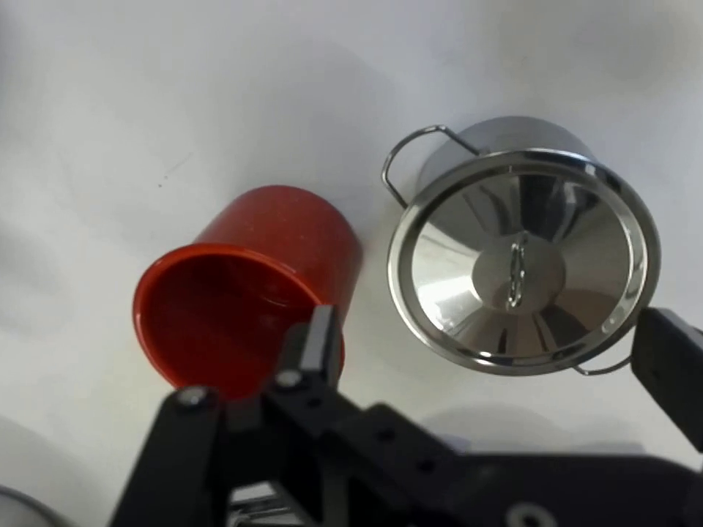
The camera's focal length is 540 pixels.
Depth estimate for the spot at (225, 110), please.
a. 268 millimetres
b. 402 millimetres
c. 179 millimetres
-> a.
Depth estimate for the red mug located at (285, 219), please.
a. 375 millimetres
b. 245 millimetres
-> b.
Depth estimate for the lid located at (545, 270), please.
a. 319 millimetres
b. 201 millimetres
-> b.
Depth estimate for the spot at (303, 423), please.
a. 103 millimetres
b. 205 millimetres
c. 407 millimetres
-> a.
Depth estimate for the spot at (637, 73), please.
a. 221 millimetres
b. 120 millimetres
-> a.
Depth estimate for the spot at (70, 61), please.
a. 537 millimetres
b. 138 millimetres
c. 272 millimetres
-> c.
